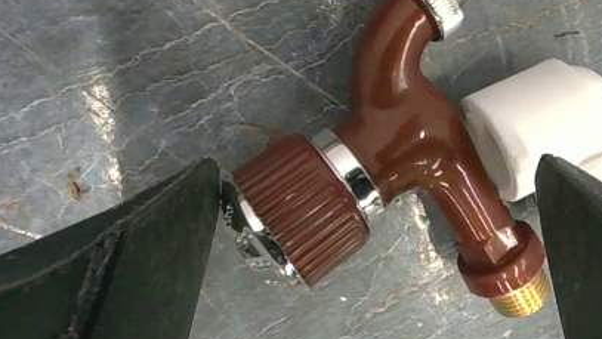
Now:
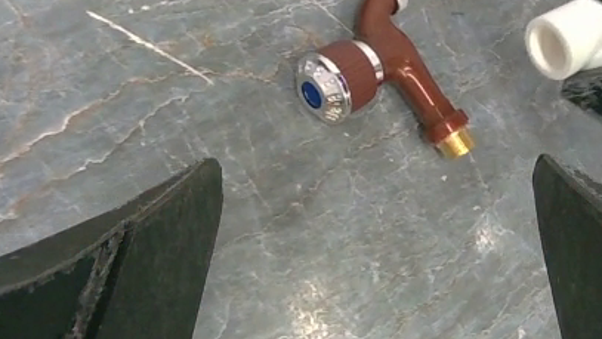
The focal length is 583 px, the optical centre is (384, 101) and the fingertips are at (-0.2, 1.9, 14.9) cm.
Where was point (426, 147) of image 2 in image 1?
[477, 297]
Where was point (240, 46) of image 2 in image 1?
[141, 183]
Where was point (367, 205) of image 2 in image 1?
out of view
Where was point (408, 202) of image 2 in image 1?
out of view
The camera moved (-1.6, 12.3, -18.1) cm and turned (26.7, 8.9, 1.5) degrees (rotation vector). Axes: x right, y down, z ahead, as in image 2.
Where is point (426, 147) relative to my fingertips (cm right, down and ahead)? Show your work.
Match in image 1: (477, 297)
Lens distortion: small
With the camera's turn undone = (477, 297) rotated by (-26.7, -8.9, -1.5) degrees = (411, 680)
Shift in y = 680 − 147 = 533 px
Pixels from centre = 680 − 101 = 579 px
Depth = (focal length × move down − pixels from centre × move ahead) / shift = (583 × 12.3 − 579 × (-18.1)) / 533 = (7170.9 − (-10479.9)) / 533 = 17650.8 / 533 = 33.1 cm
Right of the camera = (x − centre x) × depth / focal length = (426 − 384) × 33.1 / 583 = 2.4 cm
Down from the camera = (y − centre y) × depth / focal length = (147 − 101) × 33.1 / 583 = 2.6 cm
Offset = (right, down, depth) − fingertips = (2.4, 2.6, 33.1) − (-0.2, 1.9, 14.9) = (2.6, 0.7, 18.2) cm
Would the fingertips close on that exact spot? no
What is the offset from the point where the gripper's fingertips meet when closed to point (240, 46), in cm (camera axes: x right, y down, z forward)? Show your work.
Match in image 1: (141, 183)
Lens distortion: small
With the camera's turn undone = (141, 183) rotated by (-26.7, -8.9, -1.5) degrees = (-38, 542)
Shift in y = 542 − 46 = 496 px
Pixels from centre = 542 − 101 = 441 px
Depth = (focal length × move down − pixels from centre × move ahead) / shift = (583 × 12.3 − 441 × (-18.1)) / 496 = (7170.9 − (-7982.1)) / 496 = 15153 / 496 = 30.6 cm
Right of the camera = (x − centre x) × depth / focal length = (240 − 384) × 30.6 / 583 = -7.6 cm
Down from the camera = (y − centre y) × depth / focal length = (46 − 101) × 30.6 / 583 = -2.9 cm
Offset = (right, down, depth) − fingertips = (-7.6, -2.9, 30.6) − (-0.2, 1.9, 14.9) = (-7.4, -4.8, 15.7) cm
Would the fingertips close on that exact spot? no
